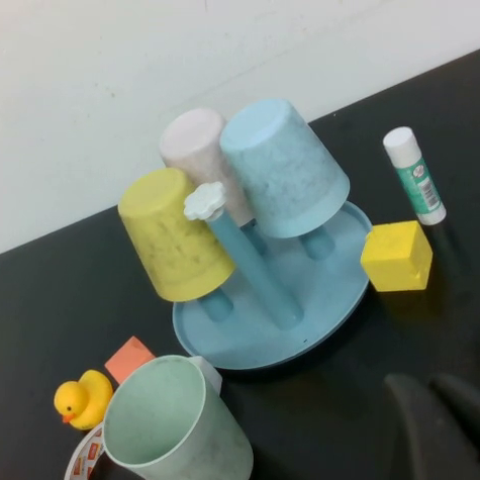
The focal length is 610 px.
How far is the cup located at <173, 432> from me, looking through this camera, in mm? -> 399 millimeters
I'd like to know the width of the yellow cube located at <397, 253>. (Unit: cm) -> 4.9 centimeters
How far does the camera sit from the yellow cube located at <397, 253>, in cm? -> 39.9 centimeters
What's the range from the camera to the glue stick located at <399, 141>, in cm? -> 40.9 centimeters
